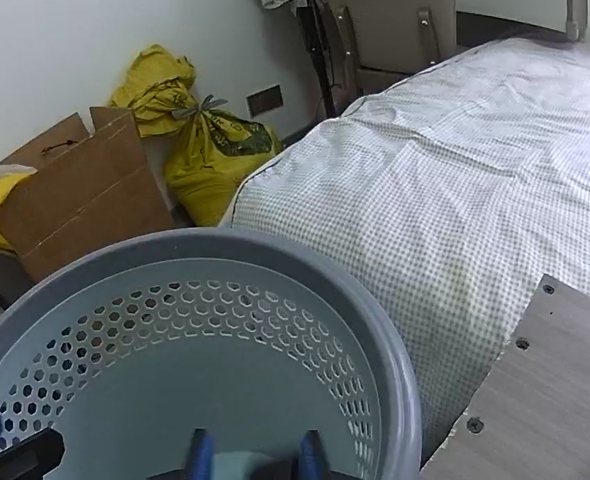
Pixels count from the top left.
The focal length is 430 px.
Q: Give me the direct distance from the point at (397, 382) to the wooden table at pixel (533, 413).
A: 72 millimetres.
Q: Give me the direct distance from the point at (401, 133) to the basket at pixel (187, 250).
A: 417 millimetres.
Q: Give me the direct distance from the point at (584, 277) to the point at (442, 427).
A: 200 millimetres.
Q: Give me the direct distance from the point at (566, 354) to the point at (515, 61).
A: 936 millimetres.
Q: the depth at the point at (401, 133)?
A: 584 millimetres.
